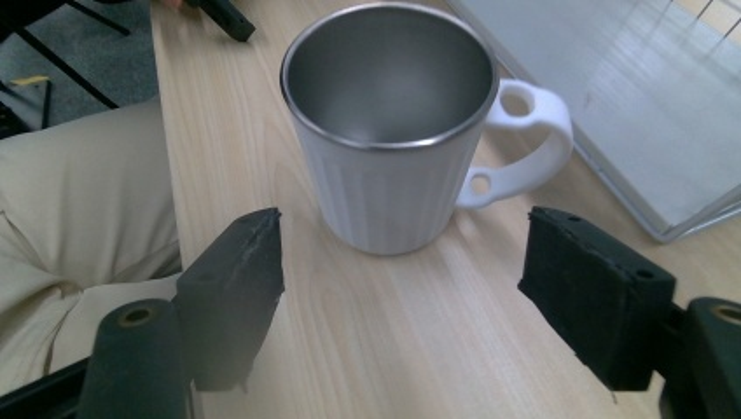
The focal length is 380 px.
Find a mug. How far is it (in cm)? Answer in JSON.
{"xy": [394, 89], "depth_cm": 19.2}
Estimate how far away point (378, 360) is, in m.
0.19
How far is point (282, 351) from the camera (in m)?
0.19
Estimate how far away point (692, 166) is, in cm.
22.1
